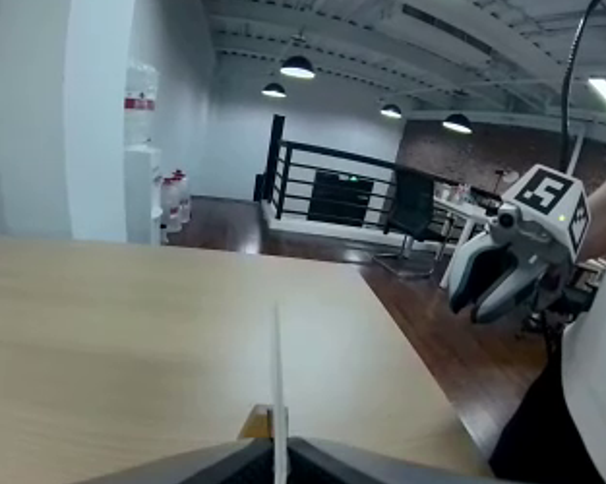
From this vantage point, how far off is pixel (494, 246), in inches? 12.6 inches
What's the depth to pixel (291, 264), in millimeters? 580 millimeters
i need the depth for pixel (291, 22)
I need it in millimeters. 3274 millimeters
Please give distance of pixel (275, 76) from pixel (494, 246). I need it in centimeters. 504.9 centimeters
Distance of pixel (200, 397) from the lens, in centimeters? 23.3 centimeters
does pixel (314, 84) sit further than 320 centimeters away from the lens Yep
